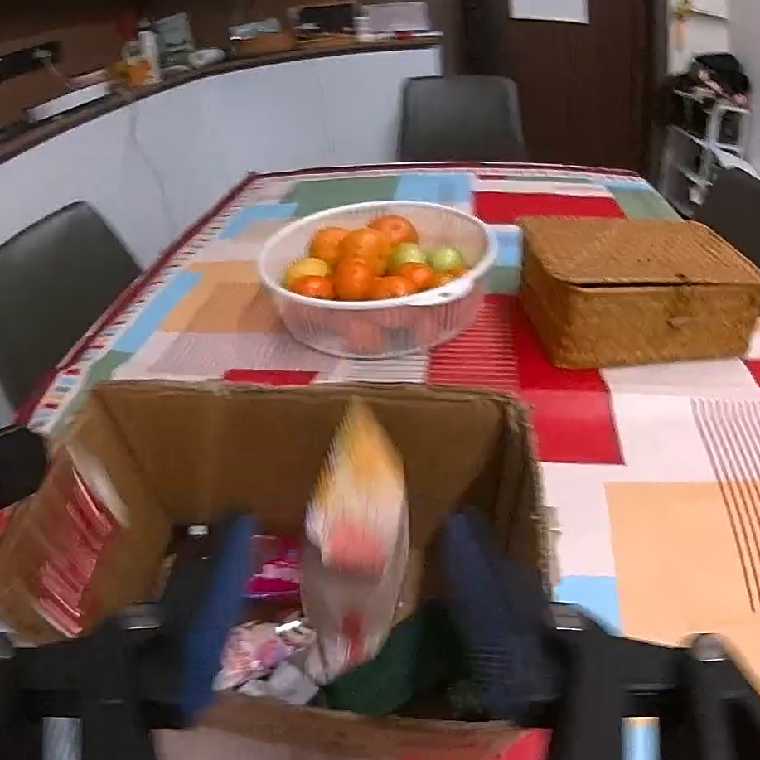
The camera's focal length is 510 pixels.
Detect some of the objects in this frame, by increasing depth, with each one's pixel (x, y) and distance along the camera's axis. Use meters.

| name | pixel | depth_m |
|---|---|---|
| orange fruit | [394, 286] | 0.475 |
| white plastic basket | [390, 328] | 0.476 |
| orange fruit | [354, 277] | 0.487 |
| orange fruit | [308, 286] | 0.499 |
| orange fruit | [421, 276] | 0.501 |
| green fruit | [442, 259] | 0.552 |
| orange fruit | [369, 244] | 0.558 |
| orange fruit | [325, 244] | 0.606 |
| orange fruit | [398, 229] | 0.612 |
| black chair | [456, 118] | 1.423 |

